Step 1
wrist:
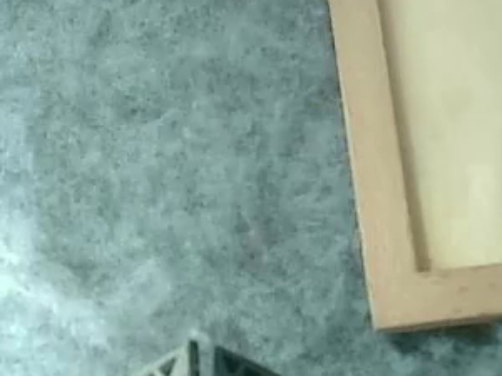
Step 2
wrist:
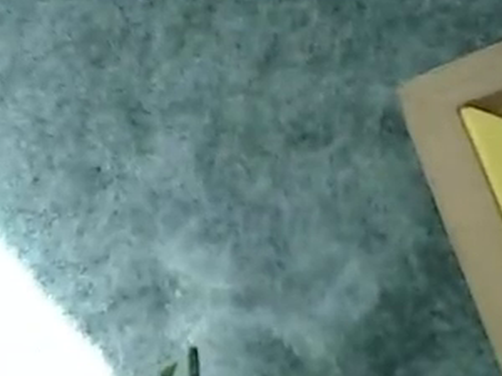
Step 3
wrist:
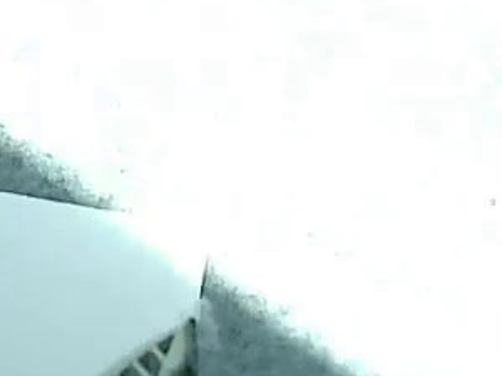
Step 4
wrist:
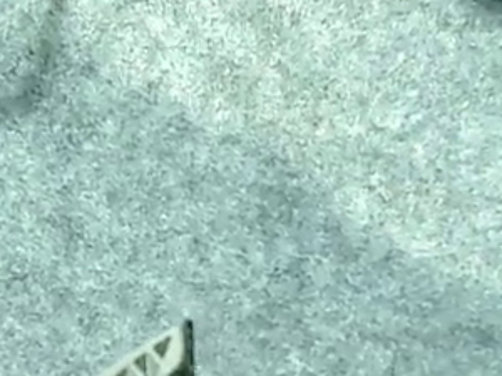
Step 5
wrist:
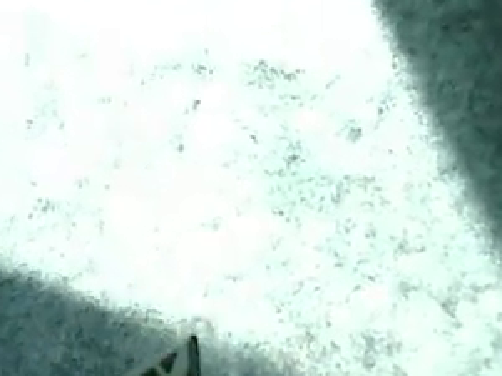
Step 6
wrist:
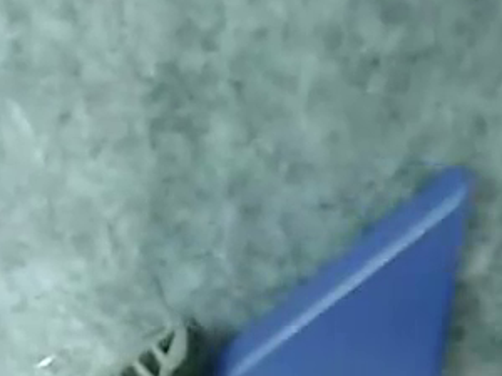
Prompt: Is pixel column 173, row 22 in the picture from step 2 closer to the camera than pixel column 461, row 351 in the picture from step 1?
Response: No

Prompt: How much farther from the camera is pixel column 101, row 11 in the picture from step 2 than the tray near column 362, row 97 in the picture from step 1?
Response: 40 millimetres

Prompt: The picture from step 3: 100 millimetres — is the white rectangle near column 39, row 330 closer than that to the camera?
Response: No

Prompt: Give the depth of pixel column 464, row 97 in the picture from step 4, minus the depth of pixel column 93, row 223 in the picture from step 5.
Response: -34 millimetres

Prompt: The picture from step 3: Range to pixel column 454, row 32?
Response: 169 millimetres

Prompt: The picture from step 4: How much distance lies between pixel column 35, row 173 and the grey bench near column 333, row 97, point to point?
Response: 74 millimetres

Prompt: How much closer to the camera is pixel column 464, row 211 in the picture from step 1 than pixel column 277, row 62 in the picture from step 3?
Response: 28 millimetres

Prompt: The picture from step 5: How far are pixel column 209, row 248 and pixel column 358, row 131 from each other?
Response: 46 millimetres

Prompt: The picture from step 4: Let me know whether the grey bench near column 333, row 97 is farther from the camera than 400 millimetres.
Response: No

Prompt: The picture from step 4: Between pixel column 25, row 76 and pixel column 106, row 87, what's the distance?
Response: 21 millimetres

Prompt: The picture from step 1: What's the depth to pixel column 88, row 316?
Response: 158 millimetres

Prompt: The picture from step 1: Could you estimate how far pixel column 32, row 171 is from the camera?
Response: 171 millimetres

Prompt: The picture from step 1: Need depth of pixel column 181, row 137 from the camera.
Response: 167 millimetres

